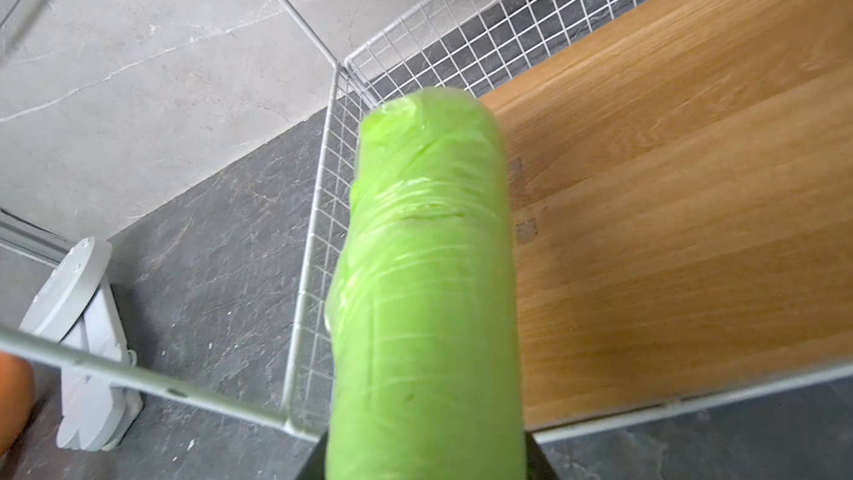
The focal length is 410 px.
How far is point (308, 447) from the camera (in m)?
0.226
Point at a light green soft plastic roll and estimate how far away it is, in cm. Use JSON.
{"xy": [424, 462], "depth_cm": 6.7}
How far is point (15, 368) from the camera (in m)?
0.444
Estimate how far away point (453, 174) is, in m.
0.100
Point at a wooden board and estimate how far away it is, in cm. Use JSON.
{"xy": [776, 153], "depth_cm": 15.6}
